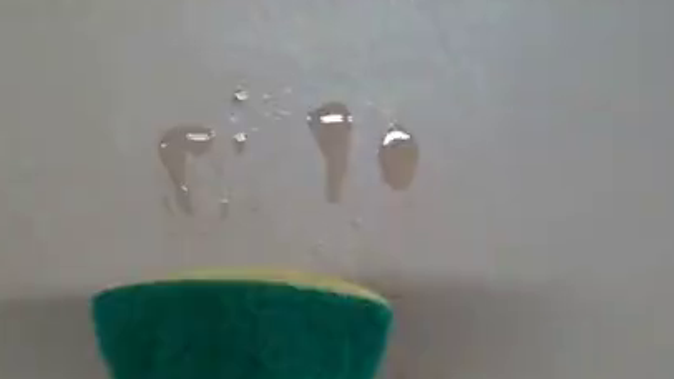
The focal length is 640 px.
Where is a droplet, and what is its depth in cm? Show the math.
Location: (331, 123)
Endpoints: (331, 103), (331, 201)
Size in pixels = 201 - 103 = 98 px
Physical size ≈ 2.9 cm
Distance from the camera = focal length × physical size / size in pixels = 640 × 2.9 / 98 = 18.9 cm
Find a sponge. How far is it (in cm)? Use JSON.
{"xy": [243, 366], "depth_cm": 12.5}
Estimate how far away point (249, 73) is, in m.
0.193
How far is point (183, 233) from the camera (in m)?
0.201
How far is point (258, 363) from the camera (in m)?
0.125
